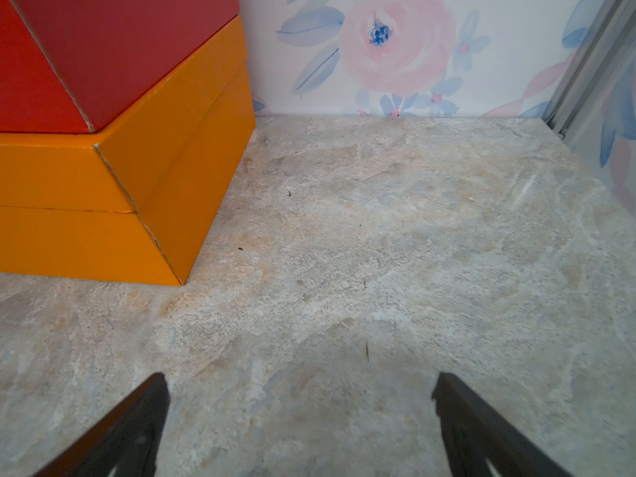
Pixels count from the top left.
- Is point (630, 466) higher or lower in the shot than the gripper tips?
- Point (630, 466) is lower in the shot.
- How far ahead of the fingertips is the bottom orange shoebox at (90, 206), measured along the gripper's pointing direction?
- Close to 8.2 cm.
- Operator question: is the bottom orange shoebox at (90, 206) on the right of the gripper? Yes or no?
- no
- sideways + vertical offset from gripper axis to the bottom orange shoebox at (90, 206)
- You'd move 12.5 cm left and 3.0 cm up.
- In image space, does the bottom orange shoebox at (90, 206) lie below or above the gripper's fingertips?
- In the image, the bottom orange shoebox at (90, 206) is above the gripper's fingertips.
